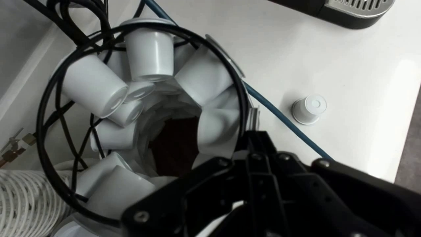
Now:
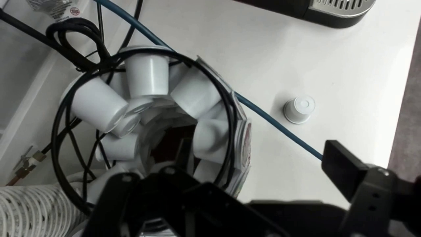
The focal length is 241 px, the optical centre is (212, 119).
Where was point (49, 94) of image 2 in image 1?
[45, 75]
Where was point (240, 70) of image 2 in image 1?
[249, 64]
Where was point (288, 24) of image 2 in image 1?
[301, 21]
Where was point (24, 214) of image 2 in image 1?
[8, 200]
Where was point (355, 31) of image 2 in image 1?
[370, 33]
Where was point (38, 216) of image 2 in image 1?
[25, 204]
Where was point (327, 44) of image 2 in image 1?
[340, 44]
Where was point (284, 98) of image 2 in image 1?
[293, 97]
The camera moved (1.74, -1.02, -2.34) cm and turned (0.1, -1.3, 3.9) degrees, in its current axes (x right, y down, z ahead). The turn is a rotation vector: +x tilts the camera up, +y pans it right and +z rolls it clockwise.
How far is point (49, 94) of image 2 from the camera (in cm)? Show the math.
Same point in image 1: (45, 75)
Lens distortion: small
Corrected for the turn = (45, 75) rotated by (-0.1, 1.3, -3.9) degrees = (50, 87)
Shift in y = 87 - 94 = -7 px, too small to triangulate
Estimated depth ≈ 44.9 cm
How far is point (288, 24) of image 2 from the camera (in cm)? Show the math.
Same point in image 1: (301, 21)
Lens distortion: small
Corrected for the turn = (301, 21) rotated by (-0.1, 1.3, -3.9) degrees = (300, 15)
Shift in x = 300 - 288 = 12 px
Pixels from centre = 300 - 212 = 88 px
Depth = (focal length * move right - pixels from centre * move ahead) / shift = (241 * 1.74 - 88 * (-2.34)) / 12 = (419.34 - (-205.92)) / 12 = 625.26 / 12 = 52.1 cm
